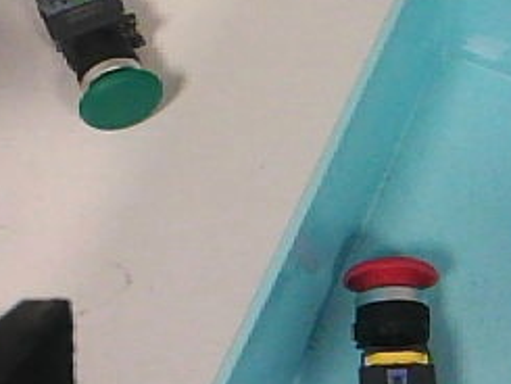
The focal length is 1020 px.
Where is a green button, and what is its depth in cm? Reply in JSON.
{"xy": [117, 99], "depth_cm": 45.6}
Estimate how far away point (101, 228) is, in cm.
45.5
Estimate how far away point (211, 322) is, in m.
0.436
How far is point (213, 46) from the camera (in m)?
0.497
